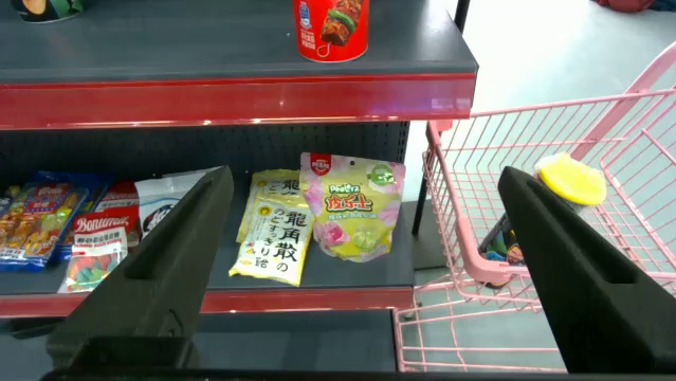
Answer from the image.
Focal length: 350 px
Depth to the point at <376, 29>, please. In cm, please. No need to be exact. Return JSON.
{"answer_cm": 37}
How far does the camera sit from the point at <239, 240> (cm)? No need to be exact. Return JSON.
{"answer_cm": 70}
Relative to the camera, is the point at <571, 89> farther off than the point at <381, 206>? Return JSON.
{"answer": true}
What's the depth of the point at <366, 192> in this frame (cm)? No need to be exact. Return JSON.
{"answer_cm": 57}
